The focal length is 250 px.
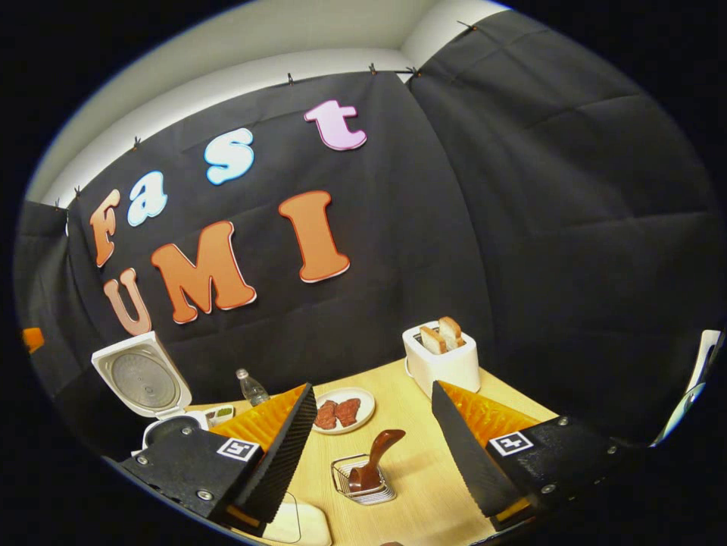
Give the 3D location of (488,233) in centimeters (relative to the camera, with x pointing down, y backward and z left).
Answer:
(-15.4, -74.0, -42.8)

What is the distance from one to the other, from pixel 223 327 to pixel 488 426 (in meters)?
0.81

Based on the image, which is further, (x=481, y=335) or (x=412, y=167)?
(x=481, y=335)

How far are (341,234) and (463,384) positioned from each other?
0.58 meters

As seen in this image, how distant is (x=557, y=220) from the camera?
490mm

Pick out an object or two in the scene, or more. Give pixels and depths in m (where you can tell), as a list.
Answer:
- white toaster [441,358]: 0.420 m
- brown wooden spoon [375,455]
- small water bottle [252,388]
- wire chopstick holder [377,497]
- small dish [219,413]: 0.586 m
- white rice cooker [143,383]

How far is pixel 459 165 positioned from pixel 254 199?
28.06 inches

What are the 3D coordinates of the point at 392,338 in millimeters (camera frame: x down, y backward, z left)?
(255, -798, -100)

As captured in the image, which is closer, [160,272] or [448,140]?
[160,272]

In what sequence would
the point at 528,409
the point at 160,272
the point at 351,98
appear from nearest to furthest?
the point at 528,409 → the point at 160,272 → the point at 351,98

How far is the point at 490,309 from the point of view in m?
0.83

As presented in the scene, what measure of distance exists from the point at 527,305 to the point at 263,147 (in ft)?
3.48

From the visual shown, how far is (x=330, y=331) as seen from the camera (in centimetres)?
75.3

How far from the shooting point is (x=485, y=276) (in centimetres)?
81.8

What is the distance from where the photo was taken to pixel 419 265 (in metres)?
0.78

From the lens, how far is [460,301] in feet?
2.69

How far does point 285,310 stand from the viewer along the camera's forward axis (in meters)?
0.72

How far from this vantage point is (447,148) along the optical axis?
0.76 metres
